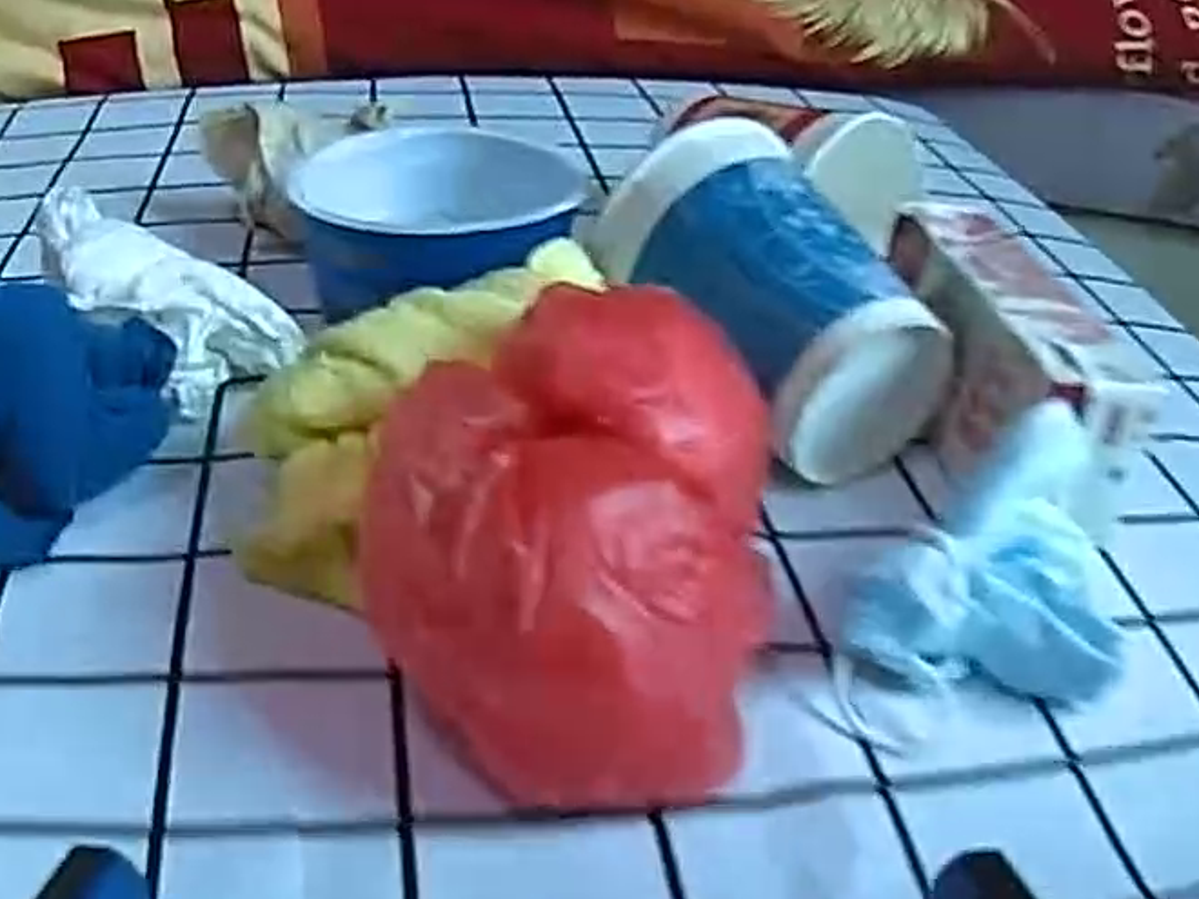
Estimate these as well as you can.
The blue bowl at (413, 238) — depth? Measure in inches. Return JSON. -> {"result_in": 10.7}
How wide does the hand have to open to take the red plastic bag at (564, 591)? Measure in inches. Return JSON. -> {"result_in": 2.7}
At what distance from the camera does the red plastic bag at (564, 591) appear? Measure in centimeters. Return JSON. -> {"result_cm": 17.7}
